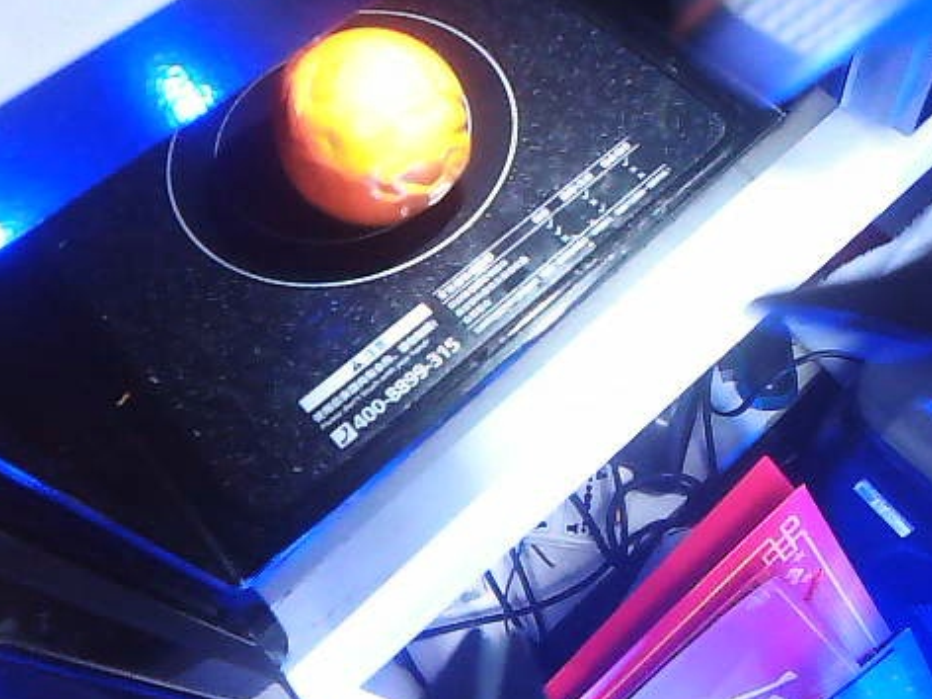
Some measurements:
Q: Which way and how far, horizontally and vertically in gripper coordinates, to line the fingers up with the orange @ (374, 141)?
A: left by 6.9 cm, down by 3.3 cm
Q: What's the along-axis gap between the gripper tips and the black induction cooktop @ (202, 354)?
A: 23.5 cm
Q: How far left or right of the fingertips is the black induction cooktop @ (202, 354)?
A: left by 14.4 cm
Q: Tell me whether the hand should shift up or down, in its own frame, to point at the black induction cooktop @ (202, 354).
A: down
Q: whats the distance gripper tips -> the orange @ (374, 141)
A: 25.9 cm
